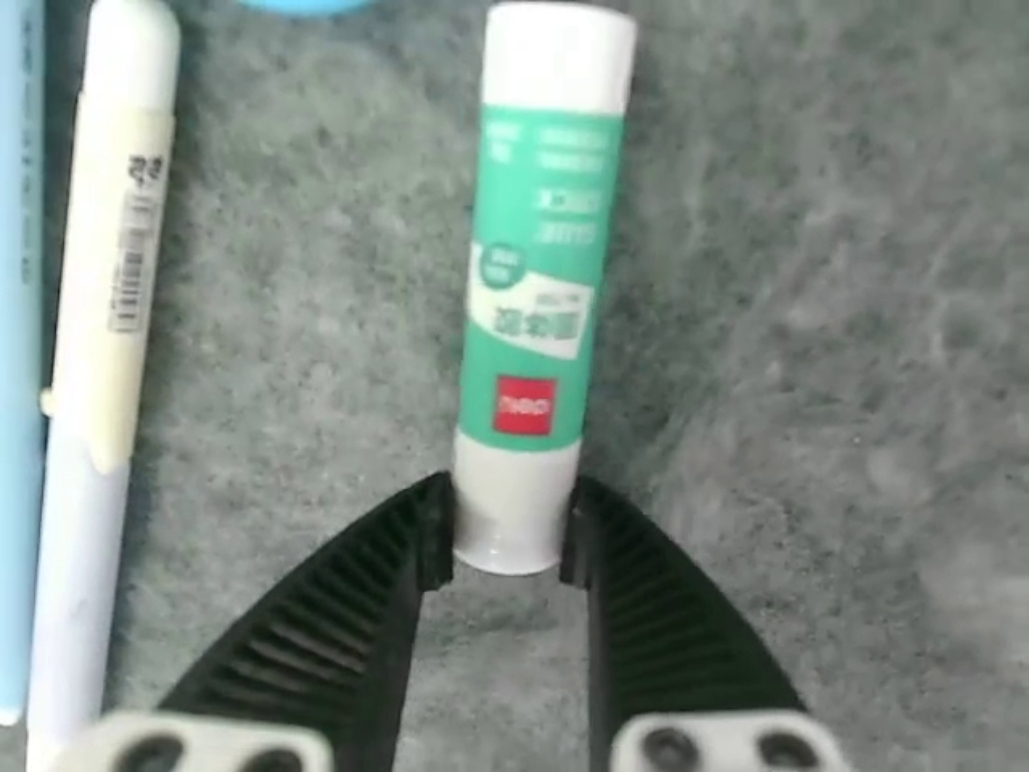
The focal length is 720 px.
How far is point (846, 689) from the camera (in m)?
0.141
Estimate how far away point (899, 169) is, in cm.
11.2
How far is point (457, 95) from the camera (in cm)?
10.9
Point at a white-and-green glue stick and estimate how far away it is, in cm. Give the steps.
Pixel: (539, 288)
Edge pixels: (467, 282), (599, 295)
Size in the image = sqrt((599 - 467)^2 + (295 - 282)^2) = 133 px
True size ≈ 1.9 cm
Distance from the camera = focal length * true size / size in the image = 720 * 1.9 / 133 = 10.3 cm
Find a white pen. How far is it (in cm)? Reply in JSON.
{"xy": [110, 320], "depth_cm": 11.1}
